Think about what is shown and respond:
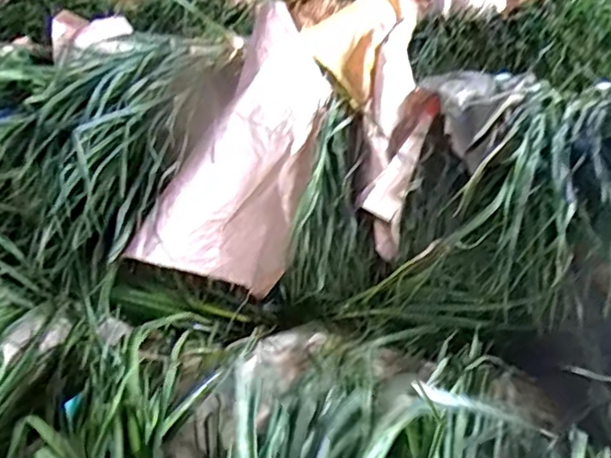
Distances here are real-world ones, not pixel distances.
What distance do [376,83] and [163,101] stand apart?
16.48 inches

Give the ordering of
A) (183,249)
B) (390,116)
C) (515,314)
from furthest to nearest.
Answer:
(390,116)
(183,249)
(515,314)

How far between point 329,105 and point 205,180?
28.9 cm

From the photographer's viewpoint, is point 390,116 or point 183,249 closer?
point 183,249

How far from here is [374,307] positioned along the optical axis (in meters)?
1.00

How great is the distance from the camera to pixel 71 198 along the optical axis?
105.6cm

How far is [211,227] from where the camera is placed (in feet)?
3.46

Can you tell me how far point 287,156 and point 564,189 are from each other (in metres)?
0.47

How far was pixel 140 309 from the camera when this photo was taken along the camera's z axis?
42.46 inches

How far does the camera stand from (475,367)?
29.31 inches

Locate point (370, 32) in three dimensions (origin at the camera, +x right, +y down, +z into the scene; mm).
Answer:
(138, -407, 1293)

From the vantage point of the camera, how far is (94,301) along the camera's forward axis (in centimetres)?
97.1

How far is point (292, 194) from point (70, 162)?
0.39m

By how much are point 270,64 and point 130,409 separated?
676 mm

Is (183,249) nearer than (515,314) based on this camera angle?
No

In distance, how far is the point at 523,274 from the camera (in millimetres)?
906

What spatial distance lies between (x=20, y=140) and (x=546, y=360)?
0.98 meters

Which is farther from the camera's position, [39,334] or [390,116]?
[390,116]

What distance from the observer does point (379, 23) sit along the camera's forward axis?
131.4 centimetres

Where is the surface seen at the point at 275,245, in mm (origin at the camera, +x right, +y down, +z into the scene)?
(-53, 32, 1070)

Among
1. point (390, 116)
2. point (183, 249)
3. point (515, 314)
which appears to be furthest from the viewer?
point (390, 116)

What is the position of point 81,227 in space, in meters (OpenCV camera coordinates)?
(-0.382, 0.000, 1.032)

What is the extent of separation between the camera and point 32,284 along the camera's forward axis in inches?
40.10
